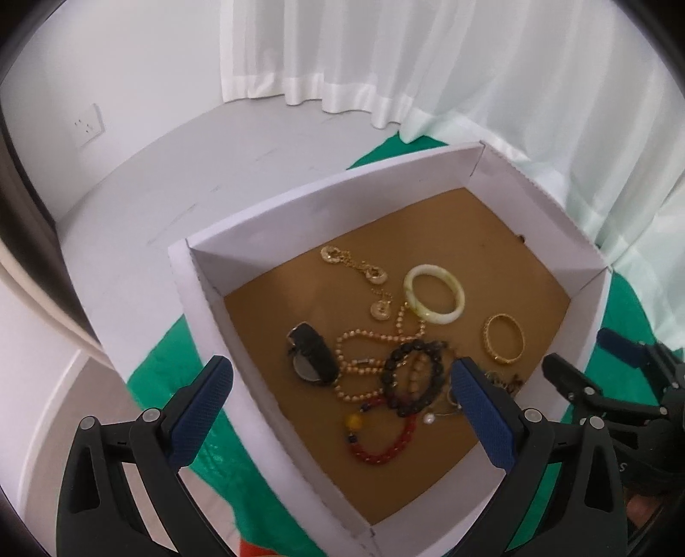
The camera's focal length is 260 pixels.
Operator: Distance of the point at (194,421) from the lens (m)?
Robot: 0.069 m.
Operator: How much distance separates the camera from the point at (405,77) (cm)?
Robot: 41.8 cm.
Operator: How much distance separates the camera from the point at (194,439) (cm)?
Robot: 6.6 cm.
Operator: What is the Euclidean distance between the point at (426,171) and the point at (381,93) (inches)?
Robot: 12.6 in.
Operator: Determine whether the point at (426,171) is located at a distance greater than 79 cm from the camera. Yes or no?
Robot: No.
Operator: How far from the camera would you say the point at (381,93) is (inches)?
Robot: 18.8 in.
